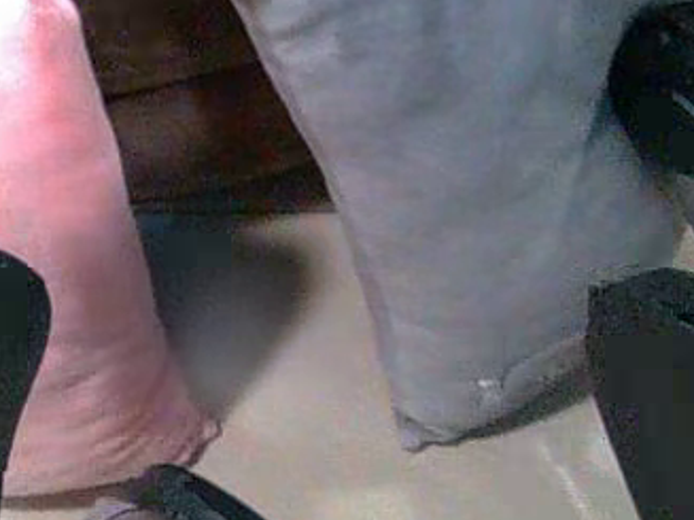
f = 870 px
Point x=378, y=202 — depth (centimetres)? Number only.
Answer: 45.0
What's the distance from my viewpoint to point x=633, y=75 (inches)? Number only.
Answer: 16.9
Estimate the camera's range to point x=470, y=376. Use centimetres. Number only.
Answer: 56.3
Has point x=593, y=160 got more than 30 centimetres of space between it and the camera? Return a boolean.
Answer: True
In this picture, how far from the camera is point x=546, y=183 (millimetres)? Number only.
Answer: 449
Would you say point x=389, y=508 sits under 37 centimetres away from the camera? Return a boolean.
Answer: False
